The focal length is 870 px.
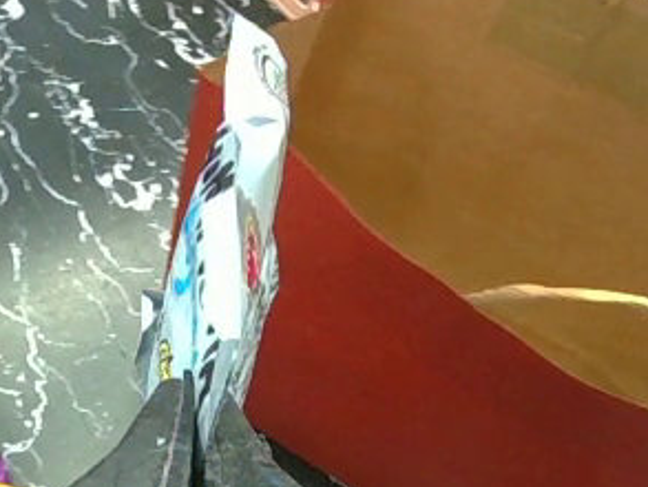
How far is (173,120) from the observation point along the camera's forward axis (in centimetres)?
61.1

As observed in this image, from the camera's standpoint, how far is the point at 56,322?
0.52 metres

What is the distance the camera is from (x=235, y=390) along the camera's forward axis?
0.13 metres

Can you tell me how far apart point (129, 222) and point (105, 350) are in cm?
9.2

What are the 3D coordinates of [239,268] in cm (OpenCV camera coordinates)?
(-1.3, 0.4, 13.0)

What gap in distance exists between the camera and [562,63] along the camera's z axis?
383 millimetres

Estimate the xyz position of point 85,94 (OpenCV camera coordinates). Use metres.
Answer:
(-0.170, -0.106, 0.607)

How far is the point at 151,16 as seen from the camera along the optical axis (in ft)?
2.14

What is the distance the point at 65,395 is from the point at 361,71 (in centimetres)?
26.4

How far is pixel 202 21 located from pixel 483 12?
333 millimetres

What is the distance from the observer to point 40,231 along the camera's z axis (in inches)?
21.60

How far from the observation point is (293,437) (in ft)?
1.56

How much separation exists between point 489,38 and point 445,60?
0.02 m

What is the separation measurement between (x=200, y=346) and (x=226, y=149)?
0.03 meters

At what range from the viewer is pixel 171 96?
620 mm

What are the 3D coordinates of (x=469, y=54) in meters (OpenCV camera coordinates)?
(0.061, -0.080, 0.383)

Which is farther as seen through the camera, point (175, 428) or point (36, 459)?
point (36, 459)

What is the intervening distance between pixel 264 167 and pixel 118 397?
0.40 meters

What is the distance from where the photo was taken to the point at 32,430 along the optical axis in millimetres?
486

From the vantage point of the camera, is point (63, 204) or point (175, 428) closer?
point (175, 428)
